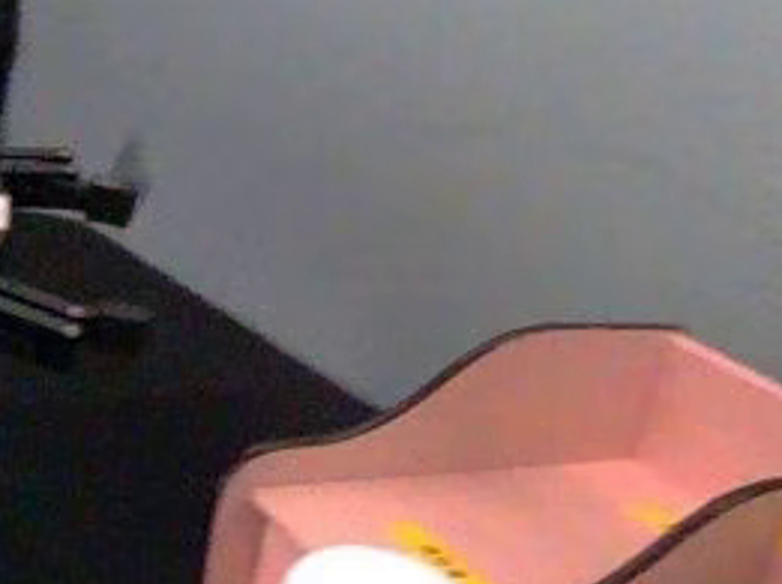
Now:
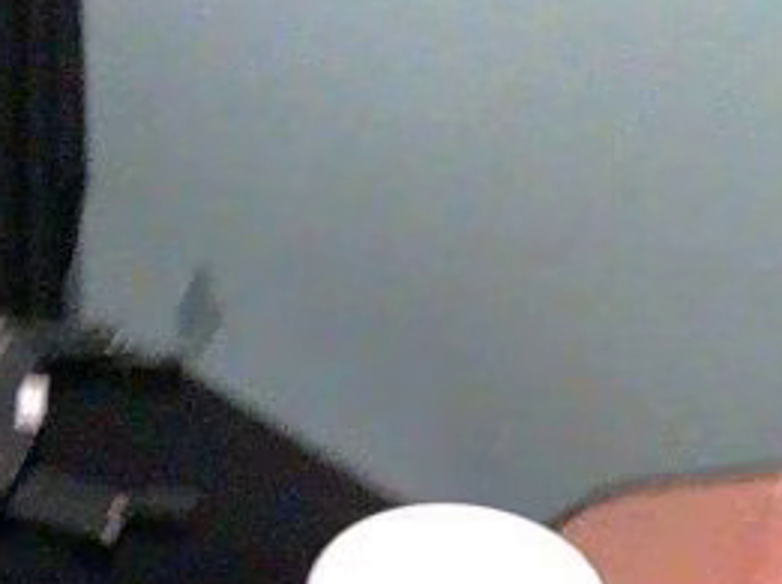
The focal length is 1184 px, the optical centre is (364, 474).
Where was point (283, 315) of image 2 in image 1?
[214, 178]
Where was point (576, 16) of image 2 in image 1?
out of view
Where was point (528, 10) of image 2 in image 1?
out of view
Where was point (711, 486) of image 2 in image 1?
[618, 328]
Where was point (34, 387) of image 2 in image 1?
out of view
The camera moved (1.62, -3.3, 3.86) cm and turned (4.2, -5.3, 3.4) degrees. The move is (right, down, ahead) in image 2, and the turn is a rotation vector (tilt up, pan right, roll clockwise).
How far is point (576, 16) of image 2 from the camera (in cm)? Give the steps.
Same point in image 1: out of view, so can't triangulate
Depth: about 54.2 cm
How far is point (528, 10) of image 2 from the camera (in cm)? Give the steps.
Same point in image 1: out of view, so can't triangulate
Depth: about 56.6 cm
